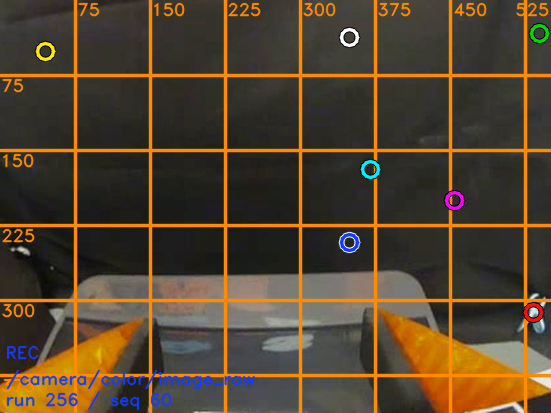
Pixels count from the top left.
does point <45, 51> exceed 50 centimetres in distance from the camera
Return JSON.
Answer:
{"answer": true}
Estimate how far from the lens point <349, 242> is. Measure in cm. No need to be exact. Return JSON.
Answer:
{"answer_cm": 102}
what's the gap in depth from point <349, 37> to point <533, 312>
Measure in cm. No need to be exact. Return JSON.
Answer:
{"answer_cm": 30}
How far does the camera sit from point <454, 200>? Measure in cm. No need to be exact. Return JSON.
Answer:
{"answer_cm": 92}
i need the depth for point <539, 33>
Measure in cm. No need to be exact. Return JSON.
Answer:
{"answer_cm": 65}
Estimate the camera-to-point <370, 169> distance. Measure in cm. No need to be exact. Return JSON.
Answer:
{"answer_cm": 89}
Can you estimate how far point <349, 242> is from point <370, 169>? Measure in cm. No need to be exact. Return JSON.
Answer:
{"answer_cm": 23}
